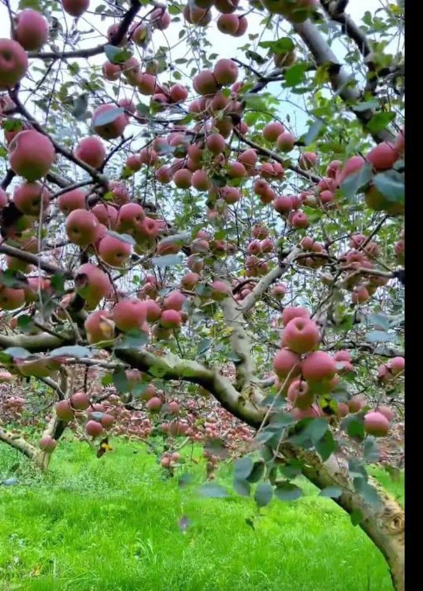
What's the z-distance of the green leaf near column 71, row 352 from the camera? Answer: 5.0 ft
